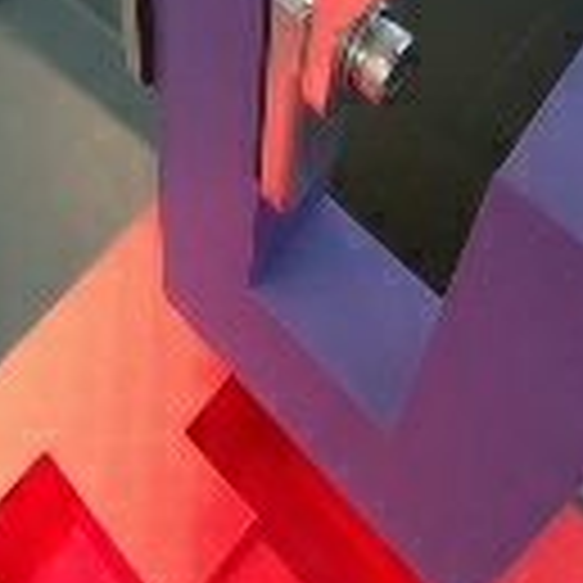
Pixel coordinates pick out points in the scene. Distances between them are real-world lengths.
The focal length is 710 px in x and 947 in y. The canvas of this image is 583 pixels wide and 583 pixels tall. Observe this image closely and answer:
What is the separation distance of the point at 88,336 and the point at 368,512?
11.2 centimetres

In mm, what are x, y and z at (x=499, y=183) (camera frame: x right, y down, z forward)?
(30, -12, 107)

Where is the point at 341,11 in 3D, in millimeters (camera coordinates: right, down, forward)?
(8, -33, 111)

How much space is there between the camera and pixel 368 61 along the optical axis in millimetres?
116

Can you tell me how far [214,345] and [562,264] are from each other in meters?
0.11

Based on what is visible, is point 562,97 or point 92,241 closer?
point 562,97

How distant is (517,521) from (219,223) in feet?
0.26

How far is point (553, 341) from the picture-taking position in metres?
0.12

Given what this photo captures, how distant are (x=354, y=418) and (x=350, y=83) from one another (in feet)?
0.22

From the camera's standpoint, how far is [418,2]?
11.01 inches

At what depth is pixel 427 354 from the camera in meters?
0.14

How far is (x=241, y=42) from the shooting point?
127 mm

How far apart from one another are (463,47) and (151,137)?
16.2 cm

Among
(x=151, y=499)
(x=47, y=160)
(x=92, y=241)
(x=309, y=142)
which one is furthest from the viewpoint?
(x=47, y=160)

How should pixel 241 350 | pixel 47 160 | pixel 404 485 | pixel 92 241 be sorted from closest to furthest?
pixel 404 485 < pixel 241 350 < pixel 92 241 < pixel 47 160

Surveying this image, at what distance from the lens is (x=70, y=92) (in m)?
0.38

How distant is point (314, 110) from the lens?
13.3 centimetres

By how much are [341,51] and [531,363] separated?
4.9cm

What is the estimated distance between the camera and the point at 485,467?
0.469 ft

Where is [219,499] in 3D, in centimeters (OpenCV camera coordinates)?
(-2.2, 4.8, 21.7)

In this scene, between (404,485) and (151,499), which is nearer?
(404,485)

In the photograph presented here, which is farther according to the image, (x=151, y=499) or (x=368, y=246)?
(x=151, y=499)

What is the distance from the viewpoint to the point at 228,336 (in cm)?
19.1
